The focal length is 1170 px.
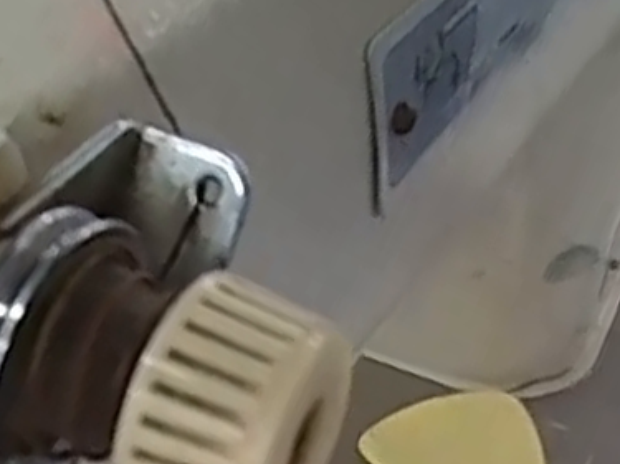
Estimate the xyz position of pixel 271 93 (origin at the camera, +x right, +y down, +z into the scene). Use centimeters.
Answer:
(-0.4, -1.6, 13.0)

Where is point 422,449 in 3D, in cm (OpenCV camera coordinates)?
(3.3, 6.4, 34.5)

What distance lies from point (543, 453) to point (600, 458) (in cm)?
1.9

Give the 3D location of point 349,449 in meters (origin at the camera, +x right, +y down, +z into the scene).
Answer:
(0.012, 0.064, 0.343)

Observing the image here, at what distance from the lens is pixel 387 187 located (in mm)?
138

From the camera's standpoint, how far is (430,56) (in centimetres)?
14.1

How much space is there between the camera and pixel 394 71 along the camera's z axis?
0.437ft

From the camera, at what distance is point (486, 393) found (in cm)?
36.6

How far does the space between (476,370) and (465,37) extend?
23.5 cm

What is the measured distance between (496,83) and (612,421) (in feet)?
0.741

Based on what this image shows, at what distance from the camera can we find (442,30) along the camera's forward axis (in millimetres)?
143

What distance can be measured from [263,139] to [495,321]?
9.28 inches

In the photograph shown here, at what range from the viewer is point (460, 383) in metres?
0.375

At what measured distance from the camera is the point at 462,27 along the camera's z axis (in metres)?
0.148

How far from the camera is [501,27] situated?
0.532 feet

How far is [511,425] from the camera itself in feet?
1.178
